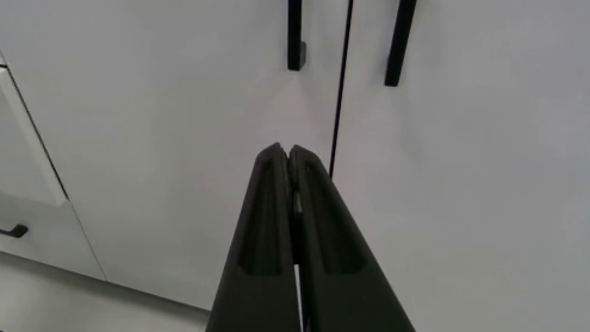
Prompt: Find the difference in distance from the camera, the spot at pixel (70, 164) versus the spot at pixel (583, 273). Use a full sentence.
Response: The spot at pixel (70, 164) is more remote from the camera than the spot at pixel (583, 273) by 115mm.

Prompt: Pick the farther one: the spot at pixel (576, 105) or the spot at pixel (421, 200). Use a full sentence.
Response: Of the spot at pixel (576, 105) and the spot at pixel (421, 200), the camera is farther from the spot at pixel (421, 200).

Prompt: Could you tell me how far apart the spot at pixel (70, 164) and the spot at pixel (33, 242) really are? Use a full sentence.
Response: The distance separating the spot at pixel (70, 164) and the spot at pixel (33, 242) is roughly 283mm.

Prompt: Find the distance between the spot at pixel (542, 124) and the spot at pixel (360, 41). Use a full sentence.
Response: Going straight from the spot at pixel (542, 124) to the spot at pixel (360, 41) covers 156mm.

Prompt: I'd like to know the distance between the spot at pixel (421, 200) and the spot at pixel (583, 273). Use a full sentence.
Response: The vector from the spot at pixel (421, 200) to the spot at pixel (583, 273) has a length of 168mm.

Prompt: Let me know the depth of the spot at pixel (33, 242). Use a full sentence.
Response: Along the camera's viewing axis, the spot at pixel (33, 242) is 684mm out.

